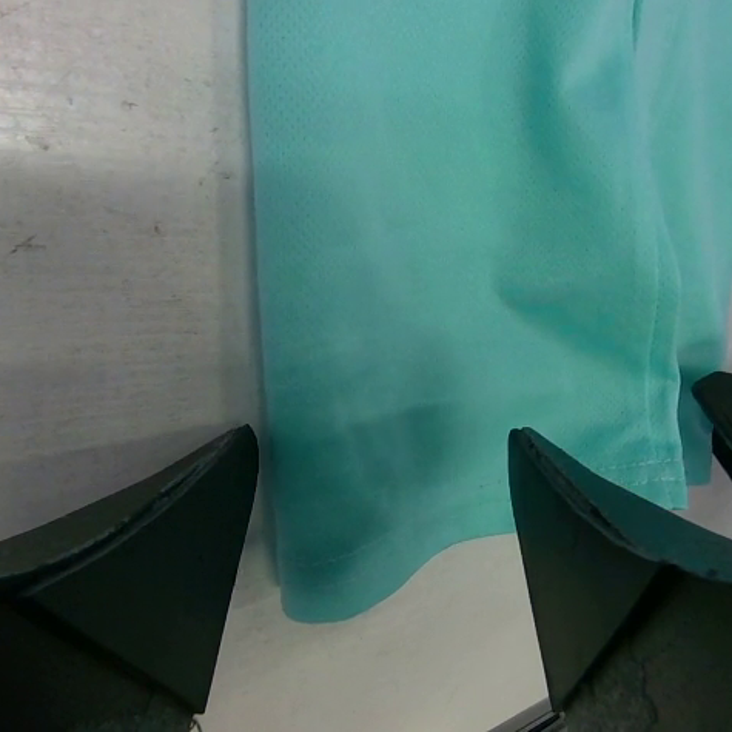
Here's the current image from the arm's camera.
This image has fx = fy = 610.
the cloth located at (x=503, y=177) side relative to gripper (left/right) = right
